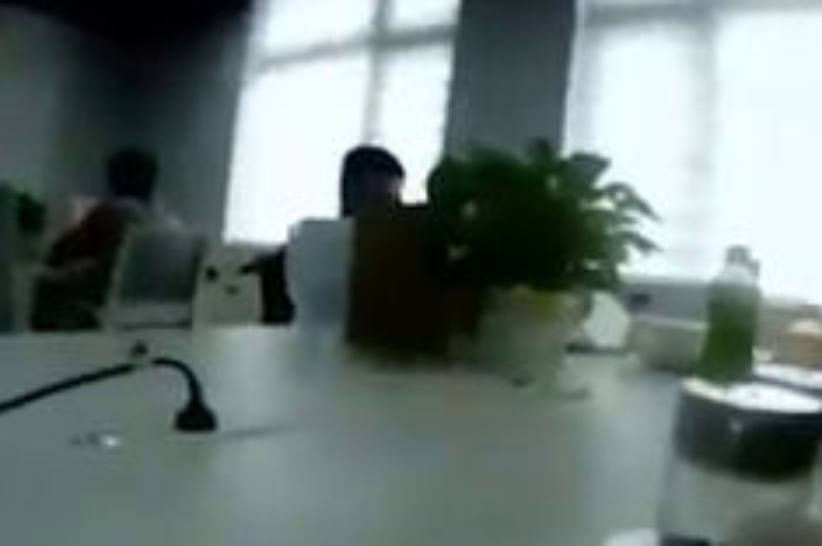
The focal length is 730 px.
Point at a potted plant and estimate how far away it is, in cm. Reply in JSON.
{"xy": [536, 236], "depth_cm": 109.9}
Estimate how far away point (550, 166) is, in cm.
114.2
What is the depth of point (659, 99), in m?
2.723
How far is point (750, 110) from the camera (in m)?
2.507
